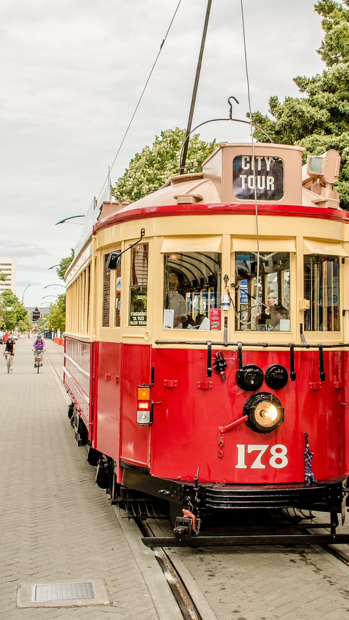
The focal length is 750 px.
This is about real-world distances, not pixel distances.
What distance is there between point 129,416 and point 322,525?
1954mm

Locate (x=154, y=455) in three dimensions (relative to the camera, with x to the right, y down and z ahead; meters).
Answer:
(-0.17, 1.23, 6.53)

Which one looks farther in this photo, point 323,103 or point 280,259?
point 323,103

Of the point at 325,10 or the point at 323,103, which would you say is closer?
the point at 323,103

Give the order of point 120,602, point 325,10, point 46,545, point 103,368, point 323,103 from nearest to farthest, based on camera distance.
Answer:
point 120,602 < point 46,545 < point 103,368 < point 323,103 < point 325,10

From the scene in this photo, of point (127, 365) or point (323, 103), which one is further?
point (323, 103)

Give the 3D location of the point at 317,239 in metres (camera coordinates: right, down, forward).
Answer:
(1.24, -0.61, 6.48)

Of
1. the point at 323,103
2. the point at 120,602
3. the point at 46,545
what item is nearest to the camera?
the point at 120,602

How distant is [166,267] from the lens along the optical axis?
658 centimetres

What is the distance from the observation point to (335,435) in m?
6.54

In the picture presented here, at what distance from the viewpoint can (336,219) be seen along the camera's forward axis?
664cm

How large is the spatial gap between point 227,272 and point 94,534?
2974 millimetres

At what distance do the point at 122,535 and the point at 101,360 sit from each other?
73.8 inches

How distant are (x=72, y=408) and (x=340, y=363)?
9293 mm

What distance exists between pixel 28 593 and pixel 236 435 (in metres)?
1.95

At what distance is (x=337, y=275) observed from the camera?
22.1 ft

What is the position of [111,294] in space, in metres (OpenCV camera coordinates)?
(-0.64, -0.16, 7.73)

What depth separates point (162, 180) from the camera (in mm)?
29451

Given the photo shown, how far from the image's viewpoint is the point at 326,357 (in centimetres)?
649

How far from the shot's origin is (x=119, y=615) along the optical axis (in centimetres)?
526

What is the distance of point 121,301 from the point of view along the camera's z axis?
7.33 m

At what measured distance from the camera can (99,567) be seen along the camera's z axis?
636cm

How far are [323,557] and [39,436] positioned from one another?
879cm
